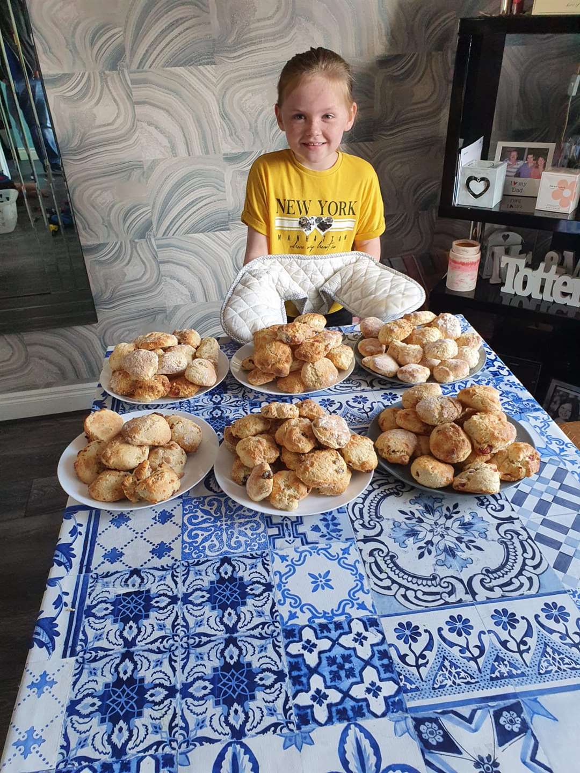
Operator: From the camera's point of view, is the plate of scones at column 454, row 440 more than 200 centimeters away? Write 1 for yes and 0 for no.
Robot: 0
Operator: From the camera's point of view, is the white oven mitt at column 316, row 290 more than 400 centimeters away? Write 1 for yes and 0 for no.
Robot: 0
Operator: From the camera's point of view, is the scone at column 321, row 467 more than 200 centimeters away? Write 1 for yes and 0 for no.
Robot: 0
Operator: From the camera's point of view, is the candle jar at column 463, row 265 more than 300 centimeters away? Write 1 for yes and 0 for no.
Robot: 0
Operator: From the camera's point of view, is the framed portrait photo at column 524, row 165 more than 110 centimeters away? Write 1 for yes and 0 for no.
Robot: 1
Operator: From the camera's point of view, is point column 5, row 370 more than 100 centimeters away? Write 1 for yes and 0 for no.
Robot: 1
